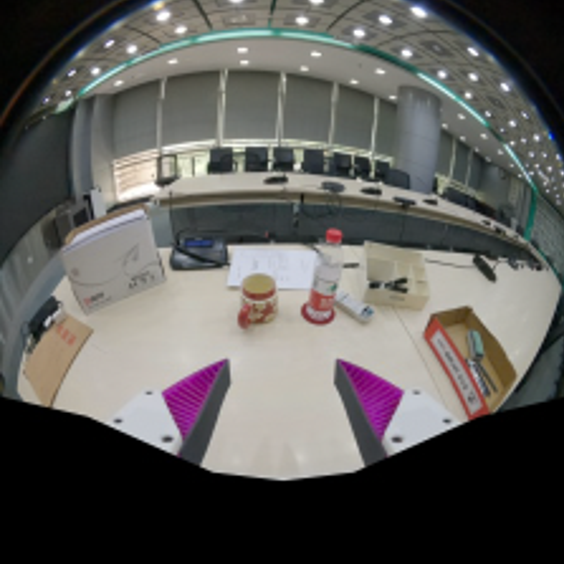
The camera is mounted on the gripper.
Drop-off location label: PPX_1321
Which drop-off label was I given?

The drop-off label is PPX_1321.

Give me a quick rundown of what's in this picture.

A fisheye view of a conference room shows a gripper with two purple-ribbed fingers over a pale table holding a mug, a red-capped bottle, papers and several boxes.

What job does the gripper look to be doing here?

It looks set up for tabletop pick-and-place, maybe with the mug or bottle, but its fingers are open and empty so the exact task isn't clear.

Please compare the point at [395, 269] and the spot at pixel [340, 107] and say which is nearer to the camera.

point at [395, 269]

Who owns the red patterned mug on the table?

Can't tell from the photo, nothing in it shows who the mug belongs to.

